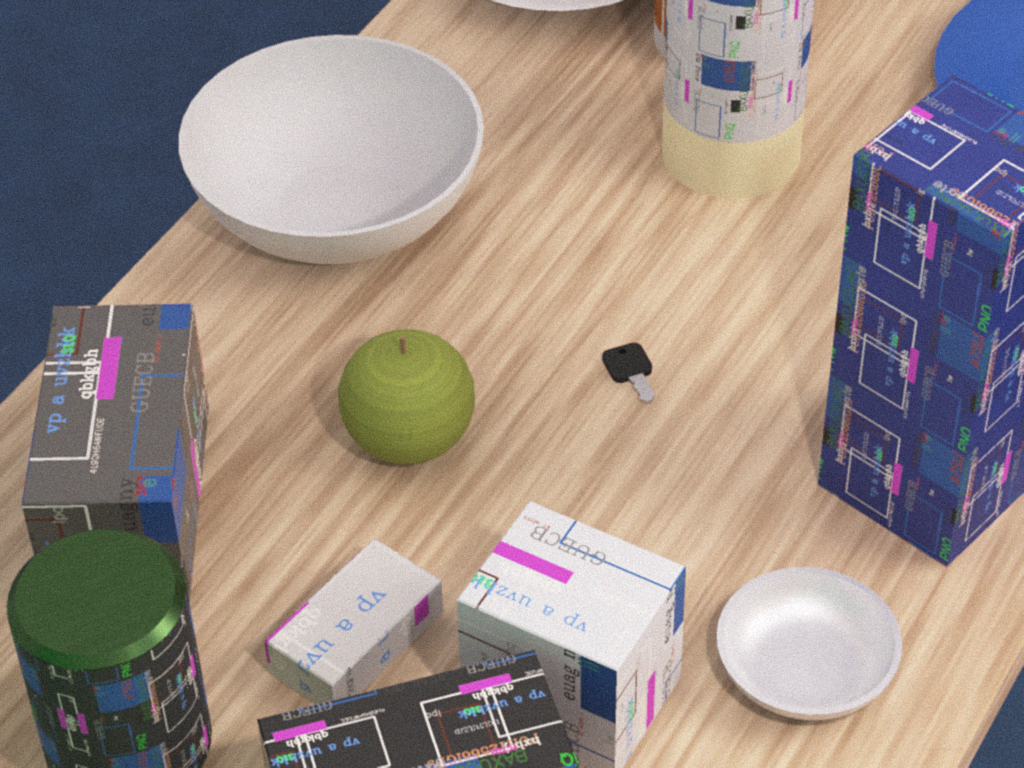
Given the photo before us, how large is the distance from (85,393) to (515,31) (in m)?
0.411

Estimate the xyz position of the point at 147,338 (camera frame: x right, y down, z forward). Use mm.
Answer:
(-172, -22, 1182)

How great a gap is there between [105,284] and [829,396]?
4.118 feet

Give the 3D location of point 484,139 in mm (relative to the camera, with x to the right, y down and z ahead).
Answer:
(-15, -136, 1387)

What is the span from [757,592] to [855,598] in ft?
0.146

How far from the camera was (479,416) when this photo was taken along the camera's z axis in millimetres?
1244

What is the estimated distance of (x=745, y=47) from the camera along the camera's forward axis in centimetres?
127.4

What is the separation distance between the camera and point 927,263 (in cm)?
106.0

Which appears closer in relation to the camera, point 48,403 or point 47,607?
point 47,607

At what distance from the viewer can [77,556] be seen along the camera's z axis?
1045 mm

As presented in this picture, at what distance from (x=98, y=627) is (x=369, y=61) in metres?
0.453

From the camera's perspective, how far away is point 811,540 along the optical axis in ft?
3.891

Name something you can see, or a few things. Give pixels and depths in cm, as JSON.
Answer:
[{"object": "key", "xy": [630, 368], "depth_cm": 126.0}, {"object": "box", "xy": [120, 427], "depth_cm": 114.4}]

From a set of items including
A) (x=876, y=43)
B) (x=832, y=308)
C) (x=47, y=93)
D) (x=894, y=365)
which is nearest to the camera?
(x=894, y=365)

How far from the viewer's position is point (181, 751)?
1.075 m

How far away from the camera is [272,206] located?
1345 mm

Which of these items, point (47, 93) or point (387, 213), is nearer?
point (387, 213)

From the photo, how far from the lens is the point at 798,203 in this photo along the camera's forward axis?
1346 millimetres
